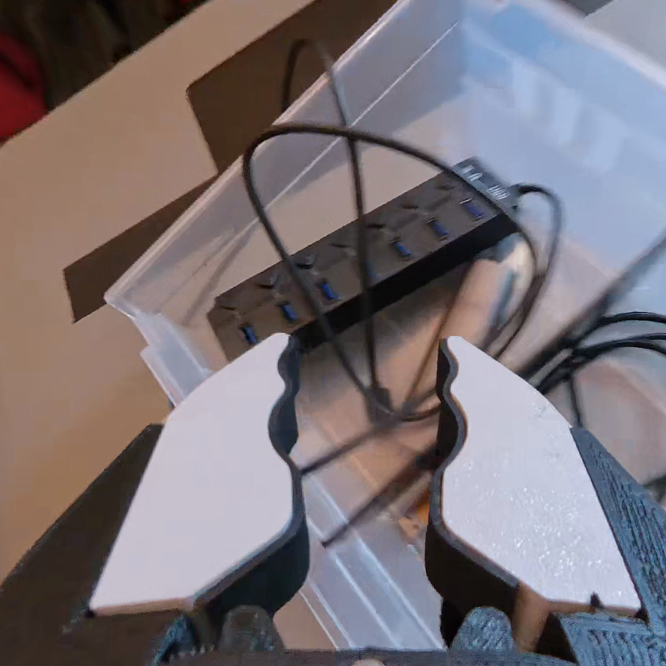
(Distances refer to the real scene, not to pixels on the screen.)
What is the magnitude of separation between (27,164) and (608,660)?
50.7cm

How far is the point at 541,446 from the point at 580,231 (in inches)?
8.20

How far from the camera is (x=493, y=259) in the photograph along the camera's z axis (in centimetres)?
25.8

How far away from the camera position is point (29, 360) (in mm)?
369

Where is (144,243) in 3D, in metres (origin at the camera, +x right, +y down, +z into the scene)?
(-0.136, -0.064, 0.360)

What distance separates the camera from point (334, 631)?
16.5 cm

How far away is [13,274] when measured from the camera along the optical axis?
1.309 feet

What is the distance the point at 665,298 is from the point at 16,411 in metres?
0.433

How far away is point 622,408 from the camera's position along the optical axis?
0.219 meters

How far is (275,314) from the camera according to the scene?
0.791 feet

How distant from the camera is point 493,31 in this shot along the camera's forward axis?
210mm

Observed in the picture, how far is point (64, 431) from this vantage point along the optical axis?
0.340m

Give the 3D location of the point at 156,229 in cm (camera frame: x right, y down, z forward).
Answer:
(-12.7, -7.4, 36.0)

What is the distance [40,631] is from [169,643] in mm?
16

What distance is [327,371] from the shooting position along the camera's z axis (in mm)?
281

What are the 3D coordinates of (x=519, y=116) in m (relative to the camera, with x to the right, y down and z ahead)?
(0.093, -0.105, 0.230)
